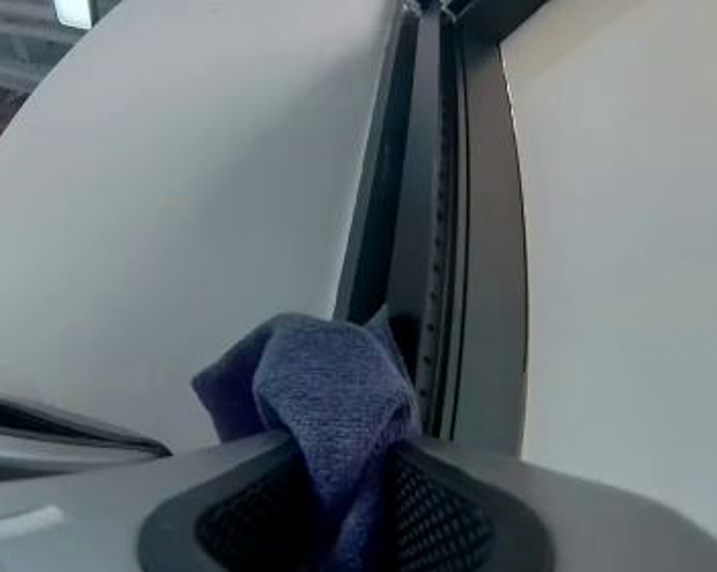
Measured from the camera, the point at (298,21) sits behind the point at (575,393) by 13.7 cm.
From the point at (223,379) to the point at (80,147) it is 19.7 cm.
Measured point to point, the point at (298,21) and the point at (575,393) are 41.6 cm apart.
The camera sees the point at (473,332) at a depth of 15.6 cm.
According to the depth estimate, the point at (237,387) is 12.0 cm from the camera.
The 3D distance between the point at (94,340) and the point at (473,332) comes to 21.8 cm.
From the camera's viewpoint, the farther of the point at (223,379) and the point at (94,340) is the point at (94,340).
